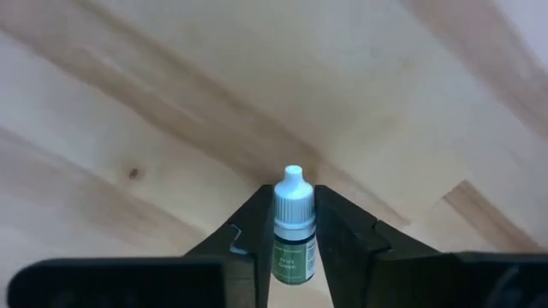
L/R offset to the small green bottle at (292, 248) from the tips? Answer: 3 millimeters left
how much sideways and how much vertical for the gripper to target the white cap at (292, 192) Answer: 4 millimeters left, then 8 millimeters up
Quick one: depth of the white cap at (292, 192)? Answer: approx. 98 millimeters
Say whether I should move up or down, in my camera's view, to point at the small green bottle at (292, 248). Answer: down
